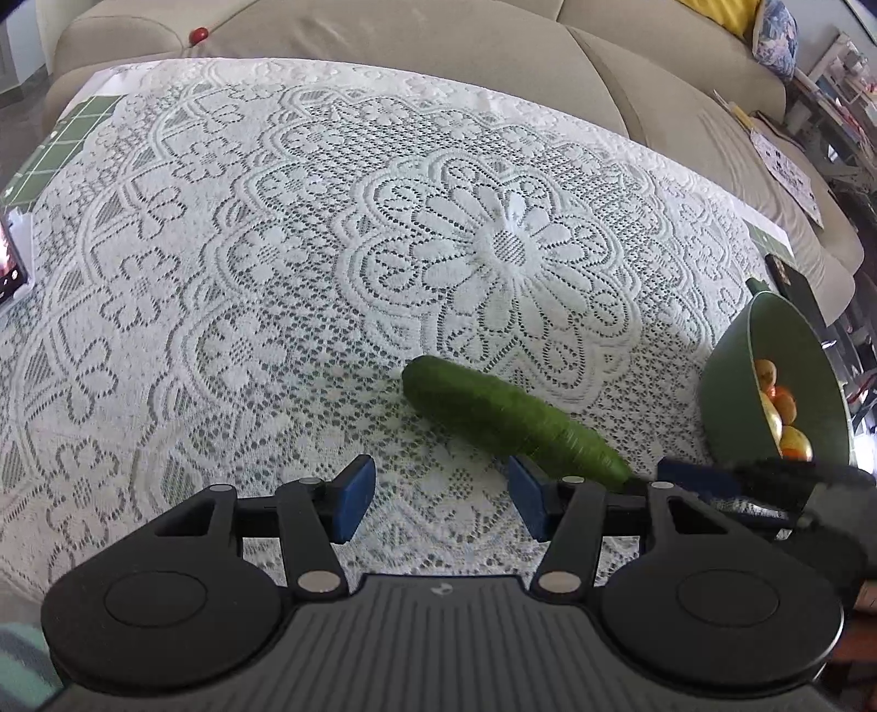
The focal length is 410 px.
Is the green cucumber @ x=482, y=409 broader than 8.8 cm? Format: JSON
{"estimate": false}
The bowl @ x=772, y=329 doesn't move. Which way, right or left, does the green cucumber @ x=482, y=409 need to travel in the image to reach it? Format: JSON
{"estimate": "right"}
